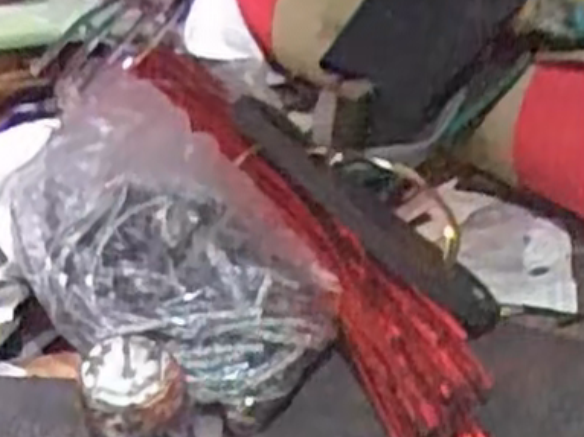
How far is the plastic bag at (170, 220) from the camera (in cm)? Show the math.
Edges: (46, 142), (291, 389)
True size: about 26.7 cm
Size in pixels = sqrt((291 - 46)^2 + (389 - 142)^2) = 348 px
Focal length: about 1060 px
Distance from the camera = focal length * true size / size in pixels = 1060 * 26.7 / 348 = 81.3 cm
